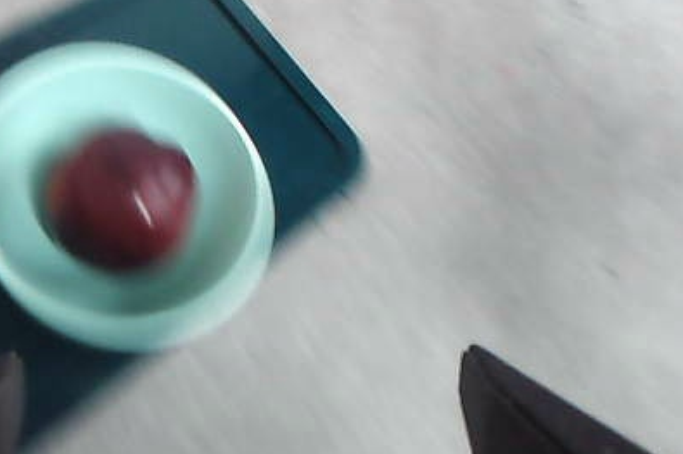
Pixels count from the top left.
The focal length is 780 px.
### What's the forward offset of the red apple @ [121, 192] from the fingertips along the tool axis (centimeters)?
19.0 cm

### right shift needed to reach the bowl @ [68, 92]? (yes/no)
no

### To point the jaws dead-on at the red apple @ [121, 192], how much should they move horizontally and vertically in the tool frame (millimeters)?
51 mm left; 43 mm down

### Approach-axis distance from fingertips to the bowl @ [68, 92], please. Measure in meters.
0.232 m

